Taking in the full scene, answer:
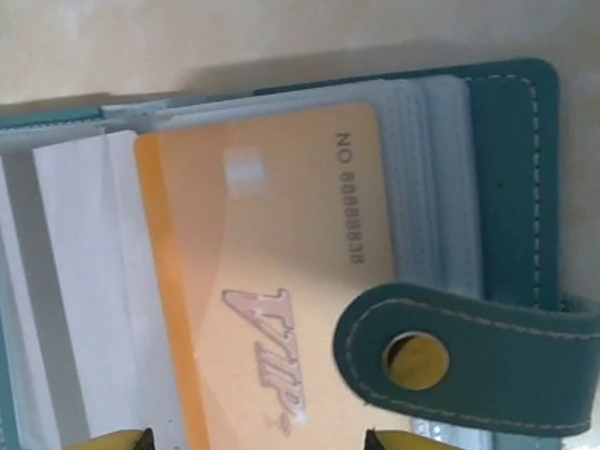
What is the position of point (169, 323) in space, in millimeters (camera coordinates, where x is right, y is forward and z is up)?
(-29, 137, -22)

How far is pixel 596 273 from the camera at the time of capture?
113 mm

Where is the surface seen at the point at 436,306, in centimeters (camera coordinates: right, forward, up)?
(2.1, 9.9, -1.3)

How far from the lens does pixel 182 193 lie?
129 millimetres

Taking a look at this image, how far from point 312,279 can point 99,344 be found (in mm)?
69

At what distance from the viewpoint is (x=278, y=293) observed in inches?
4.88

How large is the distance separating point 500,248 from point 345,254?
2.7 cm

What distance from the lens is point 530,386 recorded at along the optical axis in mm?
99

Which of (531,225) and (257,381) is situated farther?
(257,381)

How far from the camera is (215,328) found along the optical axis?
0.132 meters

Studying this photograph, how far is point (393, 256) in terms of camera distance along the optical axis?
0.113 meters

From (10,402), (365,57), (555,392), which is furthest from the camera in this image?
(10,402)

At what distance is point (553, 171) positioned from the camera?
109 mm

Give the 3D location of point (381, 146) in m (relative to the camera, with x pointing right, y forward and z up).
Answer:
(0.014, 0.111, 0.014)

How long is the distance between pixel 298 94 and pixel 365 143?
1.6 cm

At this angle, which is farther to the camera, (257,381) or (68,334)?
(68,334)

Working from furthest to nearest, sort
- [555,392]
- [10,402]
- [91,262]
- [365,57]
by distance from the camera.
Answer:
1. [10,402]
2. [91,262]
3. [365,57]
4. [555,392]

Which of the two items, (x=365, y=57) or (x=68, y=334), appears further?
(x=68, y=334)

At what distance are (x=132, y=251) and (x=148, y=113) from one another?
0.107 ft

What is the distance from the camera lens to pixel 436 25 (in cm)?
11.6

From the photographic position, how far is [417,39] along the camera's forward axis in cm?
11.8

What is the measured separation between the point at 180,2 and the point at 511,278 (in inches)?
3.59
